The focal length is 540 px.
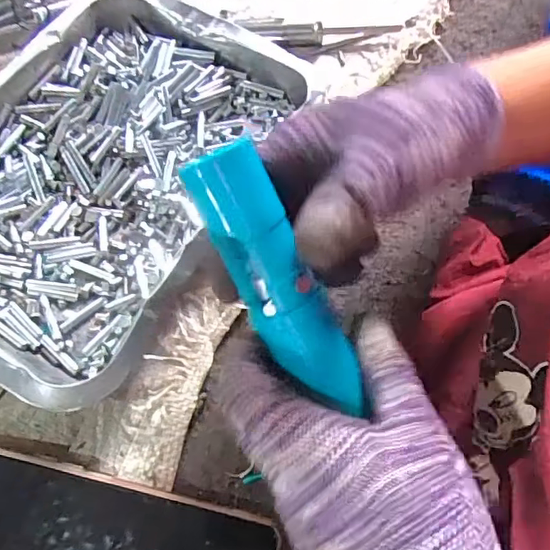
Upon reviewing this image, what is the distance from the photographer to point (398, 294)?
0.31 m

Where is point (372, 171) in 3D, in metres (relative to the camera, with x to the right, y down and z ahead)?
(0.035, -0.037, 0.195)

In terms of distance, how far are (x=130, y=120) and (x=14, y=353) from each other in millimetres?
156

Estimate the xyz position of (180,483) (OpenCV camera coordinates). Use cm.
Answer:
(-4.6, 10.2, 26.4)

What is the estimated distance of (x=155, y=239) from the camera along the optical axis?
12.40 inches

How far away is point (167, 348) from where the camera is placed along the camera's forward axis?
0.934ft

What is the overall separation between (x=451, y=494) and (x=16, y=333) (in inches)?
8.78

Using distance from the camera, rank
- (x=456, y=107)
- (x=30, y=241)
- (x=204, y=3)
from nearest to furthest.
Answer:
(x=456, y=107) → (x=30, y=241) → (x=204, y=3)

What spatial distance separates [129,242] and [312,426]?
172 millimetres

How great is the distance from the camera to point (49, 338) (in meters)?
0.28

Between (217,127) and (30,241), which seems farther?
(217,127)

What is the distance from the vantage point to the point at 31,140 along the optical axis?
32.9cm

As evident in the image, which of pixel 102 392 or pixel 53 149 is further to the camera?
pixel 53 149

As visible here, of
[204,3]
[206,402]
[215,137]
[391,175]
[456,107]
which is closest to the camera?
[391,175]

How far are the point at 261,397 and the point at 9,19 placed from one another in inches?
13.12

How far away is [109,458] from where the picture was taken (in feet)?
0.87

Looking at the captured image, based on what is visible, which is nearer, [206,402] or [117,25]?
[206,402]

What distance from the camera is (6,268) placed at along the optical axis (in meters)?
0.30

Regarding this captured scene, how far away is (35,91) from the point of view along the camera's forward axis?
1.112ft

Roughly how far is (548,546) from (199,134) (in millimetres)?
280

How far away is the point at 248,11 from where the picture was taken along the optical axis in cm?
40.7

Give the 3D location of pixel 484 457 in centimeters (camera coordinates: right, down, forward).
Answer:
(10.2, 8.9, 26.3)

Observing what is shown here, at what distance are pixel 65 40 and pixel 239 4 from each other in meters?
0.14
